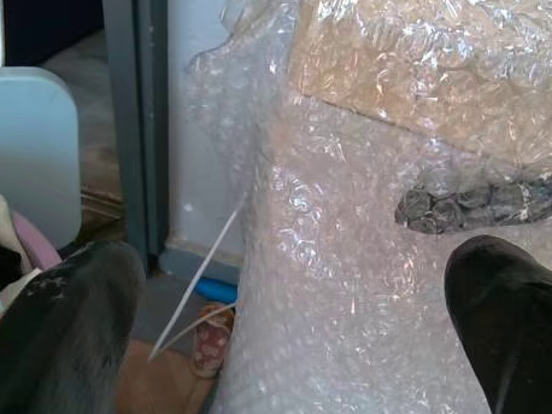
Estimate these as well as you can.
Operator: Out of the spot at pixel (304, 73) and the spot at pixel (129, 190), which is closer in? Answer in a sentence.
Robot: Checking the spot at pixel (304, 73) against the spot at pixel (129, 190), the one with less depth is the spot at pixel (304, 73).
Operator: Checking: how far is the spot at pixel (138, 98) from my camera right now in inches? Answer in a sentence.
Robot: The image puts the spot at pixel (138, 98) at a depth of 32.7 in.
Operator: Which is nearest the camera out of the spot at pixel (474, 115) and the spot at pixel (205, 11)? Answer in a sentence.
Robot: The nearer to the camera, of the spot at pixel (474, 115) and the spot at pixel (205, 11), is the spot at pixel (474, 115).
